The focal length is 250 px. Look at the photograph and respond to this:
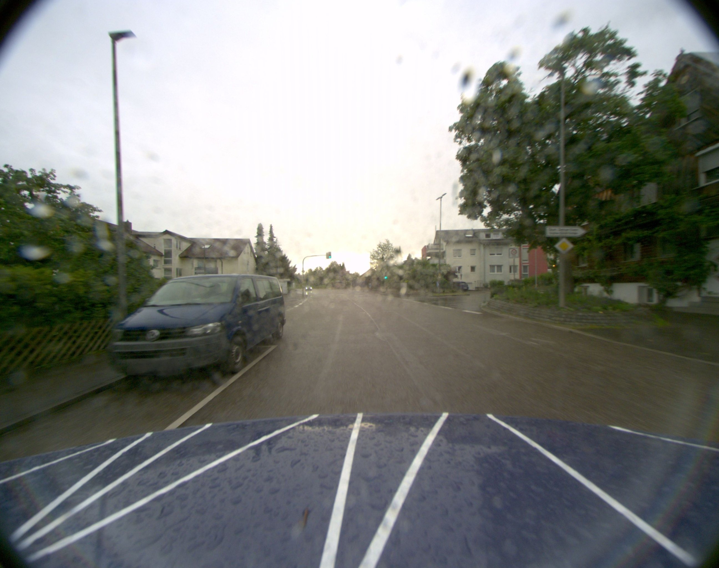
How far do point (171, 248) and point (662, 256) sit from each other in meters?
46.2

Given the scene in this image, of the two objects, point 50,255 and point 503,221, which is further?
point 503,221

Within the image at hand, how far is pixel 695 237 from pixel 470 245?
33.0 meters

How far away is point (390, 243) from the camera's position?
53.3 metres

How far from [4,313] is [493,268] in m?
45.2

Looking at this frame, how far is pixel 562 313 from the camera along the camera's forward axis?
807 centimetres

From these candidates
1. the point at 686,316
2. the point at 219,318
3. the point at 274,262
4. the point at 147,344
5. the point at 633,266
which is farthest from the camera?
the point at 274,262

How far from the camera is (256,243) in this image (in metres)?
51.0

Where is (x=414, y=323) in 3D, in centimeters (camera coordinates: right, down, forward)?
(220, 149, 1030)

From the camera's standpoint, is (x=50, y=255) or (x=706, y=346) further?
(x=50, y=255)

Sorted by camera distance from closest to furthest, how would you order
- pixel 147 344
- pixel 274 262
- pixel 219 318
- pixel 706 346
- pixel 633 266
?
1. pixel 147 344
2. pixel 219 318
3. pixel 706 346
4. pixel 633 266
5. pixel 274 262

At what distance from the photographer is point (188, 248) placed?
38098mm

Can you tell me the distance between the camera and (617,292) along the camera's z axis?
13.1 m

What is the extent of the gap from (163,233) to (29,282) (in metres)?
36.5

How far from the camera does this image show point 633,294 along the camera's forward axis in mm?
12156

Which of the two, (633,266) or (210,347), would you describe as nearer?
(210,347)

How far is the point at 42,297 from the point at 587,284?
22.5 metres

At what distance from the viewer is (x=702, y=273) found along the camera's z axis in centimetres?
939

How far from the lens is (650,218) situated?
11100 millimetres

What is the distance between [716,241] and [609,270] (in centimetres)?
448

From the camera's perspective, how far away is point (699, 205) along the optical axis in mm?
9419

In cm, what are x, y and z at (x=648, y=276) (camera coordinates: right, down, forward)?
(1250, -43, 1099)

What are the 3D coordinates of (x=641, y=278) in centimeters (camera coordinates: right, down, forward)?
(1295, -39, 1167)
